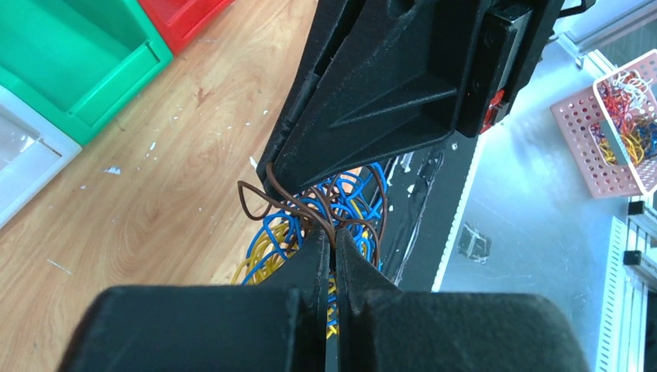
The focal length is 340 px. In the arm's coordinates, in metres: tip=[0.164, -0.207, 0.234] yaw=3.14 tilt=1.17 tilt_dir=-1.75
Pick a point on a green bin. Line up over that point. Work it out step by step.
Green bin: pixel (85, 52)
Spot straight below the gripper: (252, 257)
Gap right in the picture ≈ -0.179 m
Gap up in the picture ≈ 0.190 m
Picture right, in the arm's axes = (cos(yaw), sin(yaw)) = (cos(3.14), sin(3.14)) = (-1.000, 0.002)
Picture up, in the arm's axes = (-sin(yaw), cos(yaw)) = (-0.002, -1.000)
Move = gap right × picture right + gap up × picture up = -0.179 × (-1.000, 0.002) + 0.190 × (-0.002, -1.000) = (0.179, -0.190) m
New position = tip + move = (0.164, -0.207) + (0.179, -0.190) = (0.343, -0.397) m
Length of the move = √(0.179² + (-0.190)²) = 0.261 m
Lined up already (within 0.02 m)? 0.261 ≥ 0.02, so no
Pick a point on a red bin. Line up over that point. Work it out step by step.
Red bin: pixel (181, 17)
Spot straight below the gripper: (252, 257)
Gap right in the picture ≈ -0.096 m
Gap up in the picture ≈ 0.226 m
Picture right, in the arm's axes = (cos(yaw), sin(yaw)) = (cos(3.14), sin(3.14)) = (-1.000, 0.002)
Picture up, in the arm's axes = (-sin(yaw), cos(yaw)) = (-0.002, -1.000)
Move = gap right × picture right + gap up × picture up = -0.096 × (-1.000, 0.002) + 0.226 × (-0.002, -1.000) = (0.096, -0.226) m
New position = tip + move = (0.164, -0.207) + (0.096, -0.226) = (0.260, -0.433) m
Length of the move = √(0.096² + (-0.226)²) = 0.246 m
Lined up already (within 0.02 m)? 0.246 ≥ 0.02, so no
